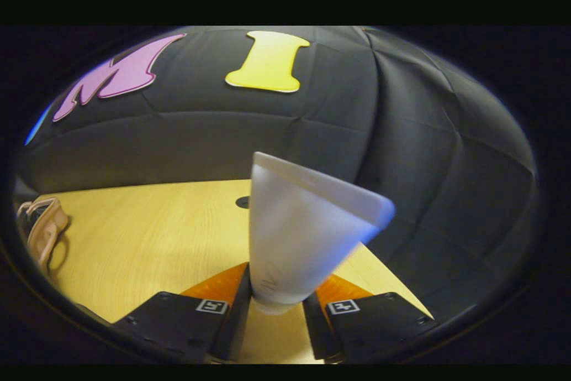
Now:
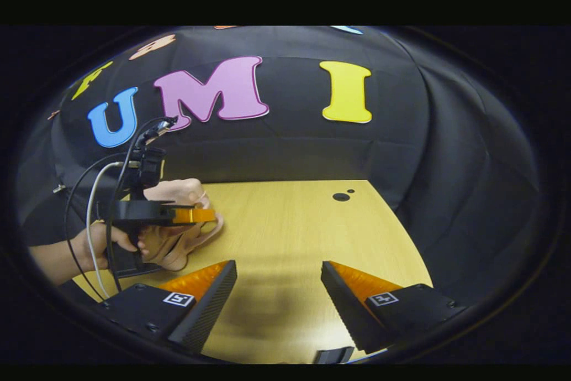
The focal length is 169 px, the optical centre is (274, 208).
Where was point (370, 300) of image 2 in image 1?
on the gripper
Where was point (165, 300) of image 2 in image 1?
on the gripper
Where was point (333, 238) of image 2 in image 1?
hidden
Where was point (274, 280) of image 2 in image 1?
out of view
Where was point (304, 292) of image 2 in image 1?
out of view
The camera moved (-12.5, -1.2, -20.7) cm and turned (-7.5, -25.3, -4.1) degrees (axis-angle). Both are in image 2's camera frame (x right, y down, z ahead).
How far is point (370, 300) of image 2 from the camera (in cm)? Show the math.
In image 1: it moves with the camera, so can't triangulate
Depth ≈ 6.5 cm
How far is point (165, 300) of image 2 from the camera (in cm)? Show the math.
In image 1: it moves with the camera, so can't triangulate
Depth ≈ 6.0 cm
